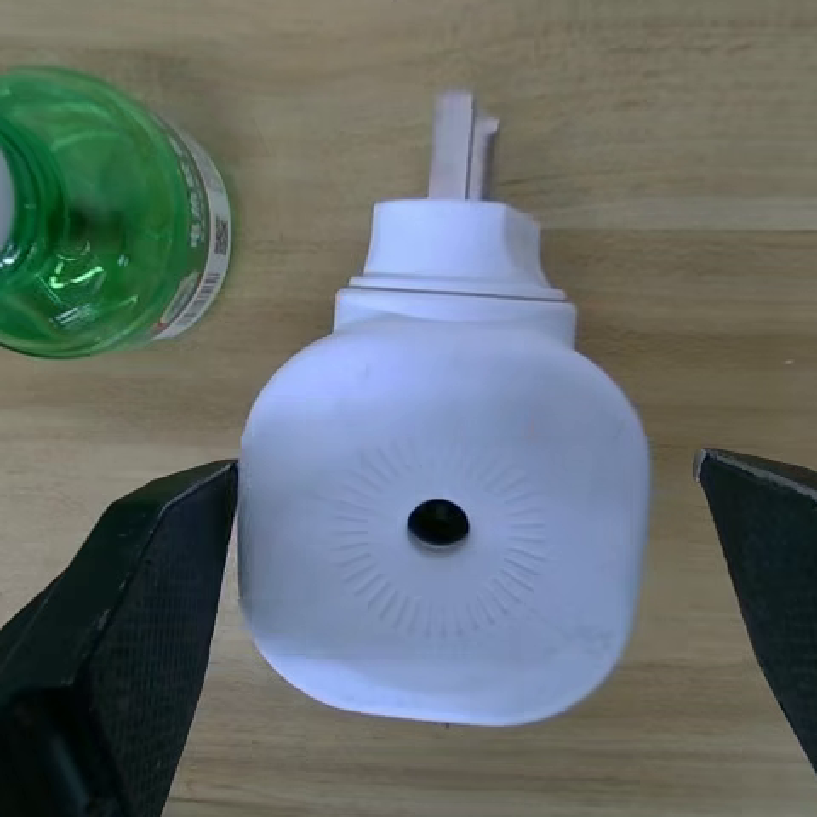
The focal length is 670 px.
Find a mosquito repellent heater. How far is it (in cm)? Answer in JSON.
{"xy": [441, 521], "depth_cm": 8.9}
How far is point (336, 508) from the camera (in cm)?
8.7
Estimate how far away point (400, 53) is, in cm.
12.1
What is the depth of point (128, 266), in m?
0.102
